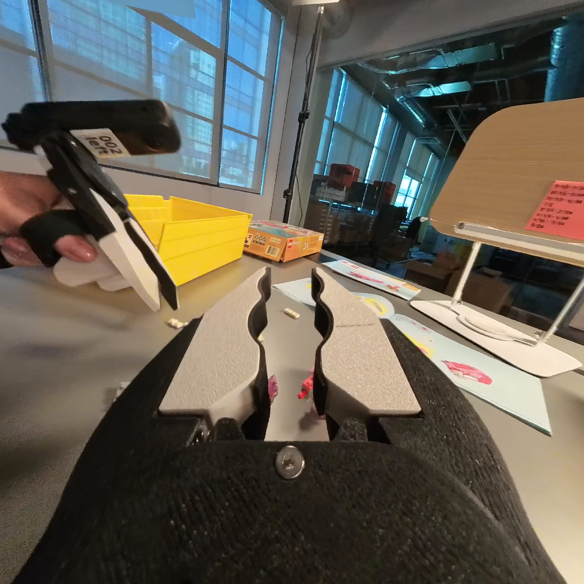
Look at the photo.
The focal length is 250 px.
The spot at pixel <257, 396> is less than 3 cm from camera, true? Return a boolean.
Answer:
False
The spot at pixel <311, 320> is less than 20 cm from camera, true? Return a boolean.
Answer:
False
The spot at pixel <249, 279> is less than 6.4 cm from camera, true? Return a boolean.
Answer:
False
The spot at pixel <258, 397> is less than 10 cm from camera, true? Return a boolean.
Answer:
True
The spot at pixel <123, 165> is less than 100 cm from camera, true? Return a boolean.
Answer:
False
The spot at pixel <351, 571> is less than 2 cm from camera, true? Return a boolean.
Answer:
False
